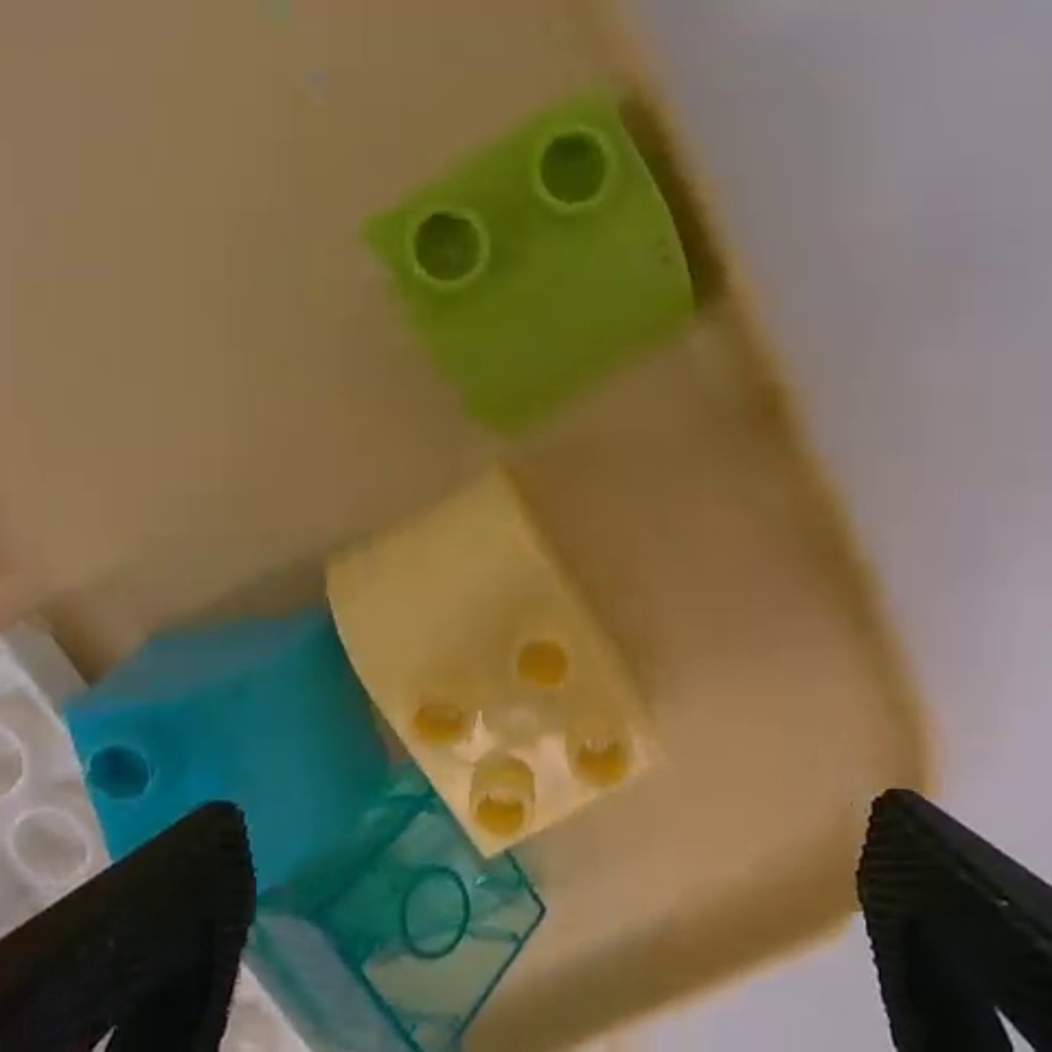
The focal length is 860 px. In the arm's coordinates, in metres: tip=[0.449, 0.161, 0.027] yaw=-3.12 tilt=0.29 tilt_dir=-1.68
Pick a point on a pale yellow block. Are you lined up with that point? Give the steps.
Pale yellow block: at (461, 636)
Spot straight below the gripper: (551, 735)
Error right in the picture ≈ -0.013 m
Error up in the picture ≈ 0.015 m
Picture right, in the arm's axes = (cos(yaw), sin(yaw)) = (cos(-3.12), sin(-3.12)) = (-1.000, -0.022)
Picture up, in the arm's axes = (-sin(yaw), cos(yaw)) = (0.022, -1.000)
Move = error right · picture right + error up · picture up = -0.013 · (-1.000, -0.022) + 0.015 · (0.022, -1.000) = (0.013, -0.015) m
Goal = tip + move = (0.449, 0.161) + (0.013, -0.015) = (0.462, 0.146) m
Length of the move = √(0.013² + (-0.015)²) = 0.01985 m
Lined up (within 0.02 m)? 0.01985 < 0.02, so yes
